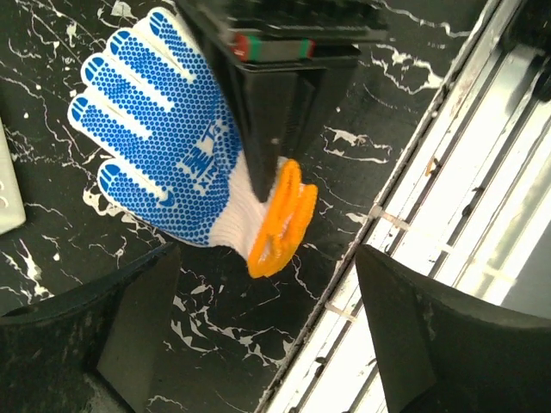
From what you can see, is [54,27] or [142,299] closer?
[142,299]

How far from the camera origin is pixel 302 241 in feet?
0.771

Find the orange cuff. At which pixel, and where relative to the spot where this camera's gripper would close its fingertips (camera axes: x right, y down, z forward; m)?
[280,219], offset (0.007, -0.013, 0.033)

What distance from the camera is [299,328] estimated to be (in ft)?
0.758

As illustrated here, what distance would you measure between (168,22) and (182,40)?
2.1 centimetres

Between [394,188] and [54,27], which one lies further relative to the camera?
[54,27]

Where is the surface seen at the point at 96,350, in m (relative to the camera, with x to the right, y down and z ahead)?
(-0.041, 0.034, 0.080)

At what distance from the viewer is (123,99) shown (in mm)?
256

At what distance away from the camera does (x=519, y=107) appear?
215 mm

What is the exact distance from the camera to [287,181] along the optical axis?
0.175 m

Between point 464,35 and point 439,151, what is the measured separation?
0.264 feet

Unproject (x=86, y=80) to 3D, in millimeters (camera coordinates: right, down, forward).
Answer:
(-145, -102, 265)

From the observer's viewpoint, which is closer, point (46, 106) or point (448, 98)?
point (448, 98)

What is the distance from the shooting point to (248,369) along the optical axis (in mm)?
236

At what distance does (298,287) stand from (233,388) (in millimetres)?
85

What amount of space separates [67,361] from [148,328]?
0.149ft

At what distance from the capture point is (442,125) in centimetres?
22.4

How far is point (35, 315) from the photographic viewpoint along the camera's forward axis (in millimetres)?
70
